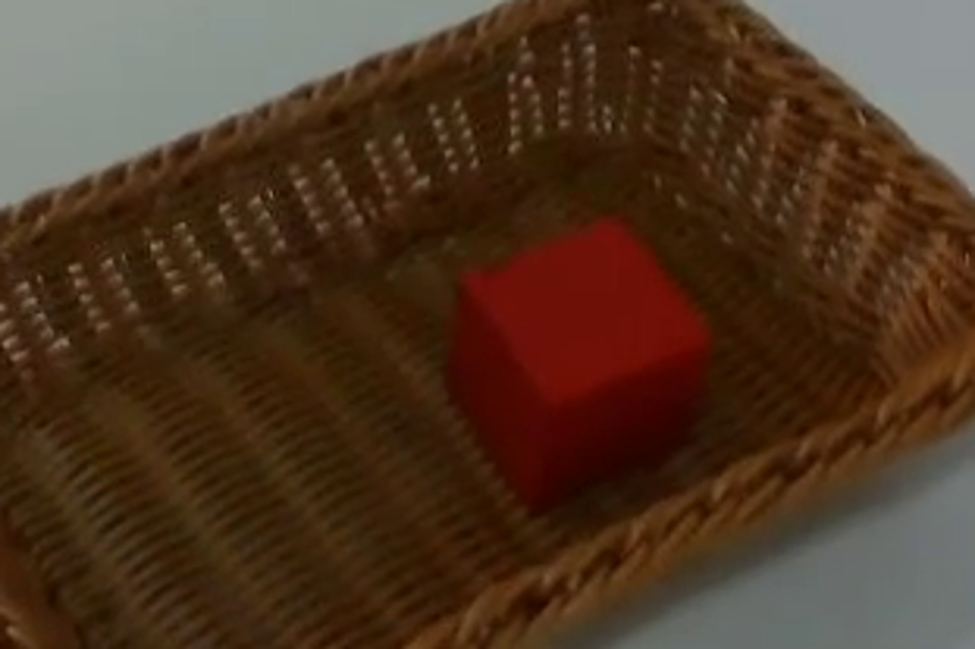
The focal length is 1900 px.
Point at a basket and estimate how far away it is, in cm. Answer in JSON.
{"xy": [208, 528], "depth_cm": 52.5}
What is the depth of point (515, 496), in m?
0.529
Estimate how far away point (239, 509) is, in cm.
52.9
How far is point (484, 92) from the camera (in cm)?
59.1
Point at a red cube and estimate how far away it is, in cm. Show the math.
Pixel: (575, 365)
Opposite edges: (461, 409), (699, 310)
Size in pixels = √((699 - 461)² + (409 - 310)²) = 258 px
Real size ≈ 7.2 cm
Depth = focal length · real size / size in pixels = 1900 · 7.2 / 258 = 53.0 cm
